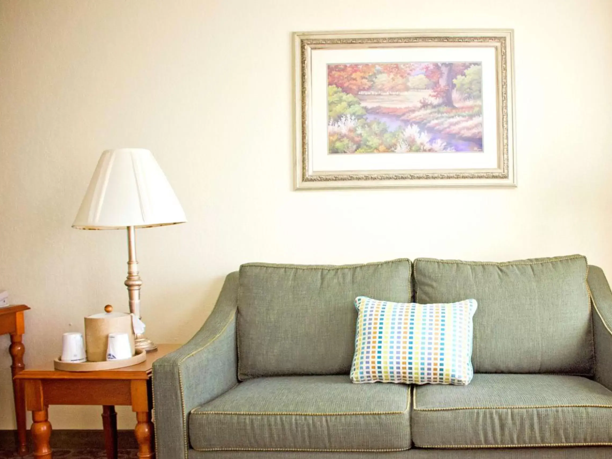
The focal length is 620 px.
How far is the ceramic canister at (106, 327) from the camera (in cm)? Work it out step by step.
Endpoints: (106, 305), (106, 360)
Actual size ≈ 20.5 cm
Apparent size = 360 − 305 = 55 px
Distance from the camera = focal length × actual size / apparent size = 620 × 20.5 / 55 = 231.1 cm
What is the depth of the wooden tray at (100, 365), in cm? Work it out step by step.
Endpoints: (54, 367), (146, 356)
Actual size ≈ 33.3 cm
Apparent size = √((146 − 54)² + (367 − 356)²) = 93 px
Distance from the camera = focal length × actual size / apparent size = 620 × 33.3 / 93 = 222.0 cm
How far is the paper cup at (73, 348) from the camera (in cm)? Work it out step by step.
Endpoints: (73, 331), (73, 362)
Actual size ≈ 11.2 cm
Apparent size = 362 − 331 = 31 px
Distance from the camera = focal length × actual size / apparent size = 620 × 11.2 / 31 = 224.0 cm
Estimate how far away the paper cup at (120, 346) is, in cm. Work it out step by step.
Endpoints: (120, 332), (120, 360)
Actual size ≈ 10.1 cm
Apparent size = 360 − 332 = 28 px
Distance from the camera = focal length × actual size / apparent size = 620 × 10.1 / 28 = 223.6 cm
